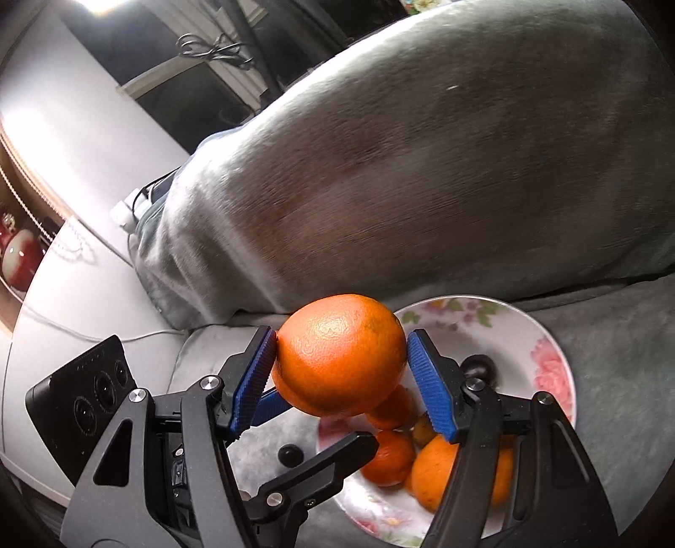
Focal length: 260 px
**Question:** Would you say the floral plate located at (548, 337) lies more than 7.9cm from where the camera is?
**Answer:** yes

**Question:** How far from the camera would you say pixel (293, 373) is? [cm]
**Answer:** 10.7

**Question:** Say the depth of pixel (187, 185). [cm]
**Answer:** 17.9

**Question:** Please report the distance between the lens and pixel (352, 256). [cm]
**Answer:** 16.8

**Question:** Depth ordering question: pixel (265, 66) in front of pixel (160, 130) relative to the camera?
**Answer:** yes

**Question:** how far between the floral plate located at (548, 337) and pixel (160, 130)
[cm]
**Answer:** 78.3

